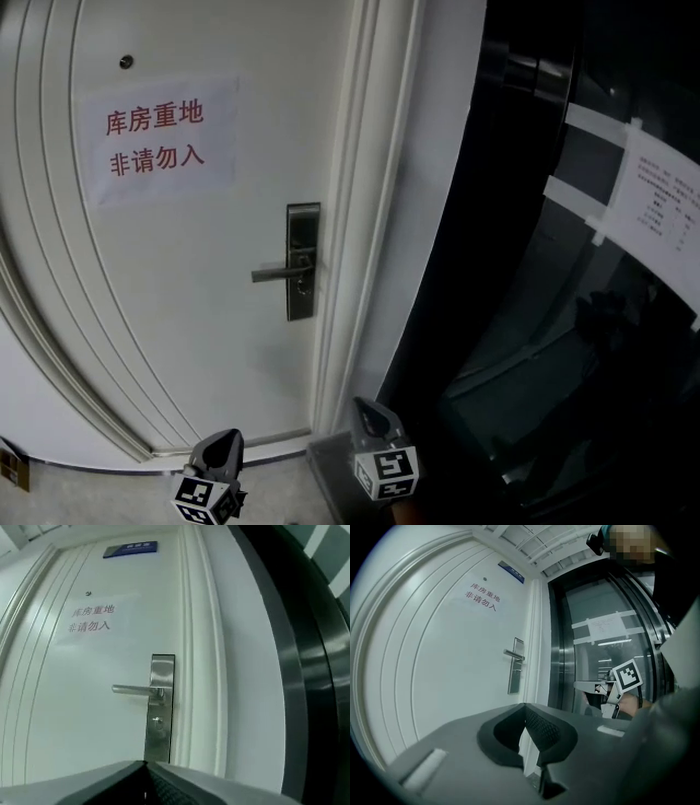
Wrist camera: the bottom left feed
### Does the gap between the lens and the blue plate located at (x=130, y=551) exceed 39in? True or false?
False.

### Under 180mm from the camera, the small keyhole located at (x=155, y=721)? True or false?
False.

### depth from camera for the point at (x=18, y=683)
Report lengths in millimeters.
Approximately 429mm.

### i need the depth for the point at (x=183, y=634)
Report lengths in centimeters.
That's 47.3cm.

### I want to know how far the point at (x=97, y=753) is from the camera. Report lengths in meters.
0.357m from the camera.

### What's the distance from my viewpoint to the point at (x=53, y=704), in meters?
The point at (x=53, y=704) sits about 0.406m away.

